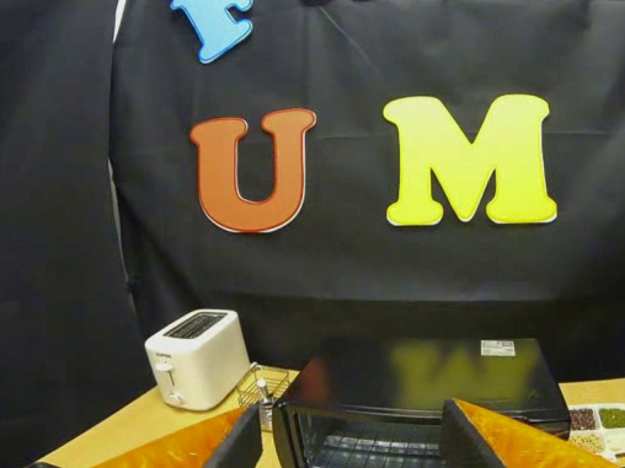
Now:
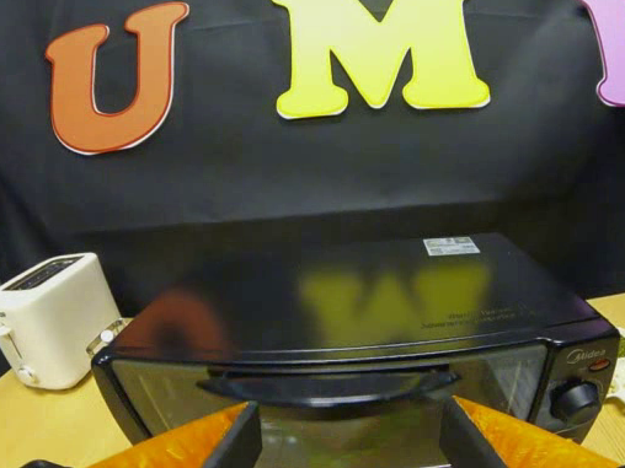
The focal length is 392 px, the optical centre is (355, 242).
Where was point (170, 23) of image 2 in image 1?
[301, 130]
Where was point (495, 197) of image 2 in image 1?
[552, 296]
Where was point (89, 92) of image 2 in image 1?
[232, 179]
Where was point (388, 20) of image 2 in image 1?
[478, 141]
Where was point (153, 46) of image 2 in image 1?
[287, 148]
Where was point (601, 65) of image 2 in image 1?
out of view
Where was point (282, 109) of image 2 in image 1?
[391, 217]
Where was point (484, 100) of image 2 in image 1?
[551, 216]
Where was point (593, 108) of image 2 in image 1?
out of view
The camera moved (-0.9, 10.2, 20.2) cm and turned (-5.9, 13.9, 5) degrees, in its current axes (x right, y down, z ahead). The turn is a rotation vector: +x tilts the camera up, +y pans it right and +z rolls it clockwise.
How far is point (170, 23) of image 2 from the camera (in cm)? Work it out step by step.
In image 1: (301, 130)
Lens distortion: too large to triangulate
Estimated depth ≈ 54.0 cm
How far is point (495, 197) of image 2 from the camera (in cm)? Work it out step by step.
In image 1: (552, 296)
Lens distortion: too large to triangulate
Estimated depth ≈ 63.4 cm
